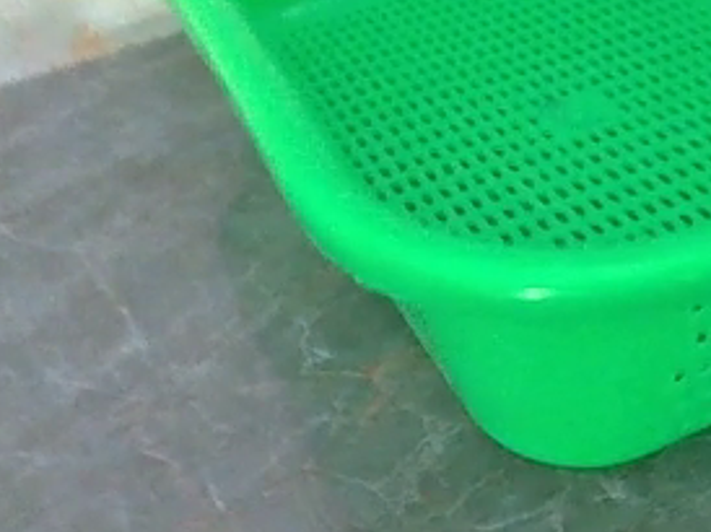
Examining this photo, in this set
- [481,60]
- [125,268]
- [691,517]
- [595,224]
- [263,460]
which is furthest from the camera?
[481,60]

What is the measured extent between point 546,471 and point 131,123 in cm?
25.7

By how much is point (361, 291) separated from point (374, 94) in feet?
0.373

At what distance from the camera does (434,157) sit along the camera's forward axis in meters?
0.376

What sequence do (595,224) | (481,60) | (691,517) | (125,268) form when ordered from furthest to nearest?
(481,60) → (125,268) → (595,224) → (691,517)

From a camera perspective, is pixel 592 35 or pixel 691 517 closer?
pixel 691 517

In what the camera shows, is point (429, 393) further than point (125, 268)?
No

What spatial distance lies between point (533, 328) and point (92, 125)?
1.020 feet

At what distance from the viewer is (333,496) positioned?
0.874 feet

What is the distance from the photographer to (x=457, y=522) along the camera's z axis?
25.2 cm

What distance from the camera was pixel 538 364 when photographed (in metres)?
0.206

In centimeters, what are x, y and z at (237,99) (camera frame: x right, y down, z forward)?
(-2.6, -3.7, 24.1)

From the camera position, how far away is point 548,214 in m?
0.338

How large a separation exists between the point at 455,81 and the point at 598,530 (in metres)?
0.221

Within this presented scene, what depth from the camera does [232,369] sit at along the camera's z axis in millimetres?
313

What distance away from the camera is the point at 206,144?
420 millimetres

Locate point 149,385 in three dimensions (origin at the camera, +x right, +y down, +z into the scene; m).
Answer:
(-0.062, 0.037, 0.314)

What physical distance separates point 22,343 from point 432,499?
155mm

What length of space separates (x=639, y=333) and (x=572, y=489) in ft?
0.229

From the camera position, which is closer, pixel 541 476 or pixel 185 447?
pixel 541 476

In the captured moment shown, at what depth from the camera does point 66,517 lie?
278 millimetres

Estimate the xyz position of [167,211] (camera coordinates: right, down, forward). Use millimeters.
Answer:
(-68, -19, 386)

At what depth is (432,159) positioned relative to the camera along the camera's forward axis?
14.68 inches
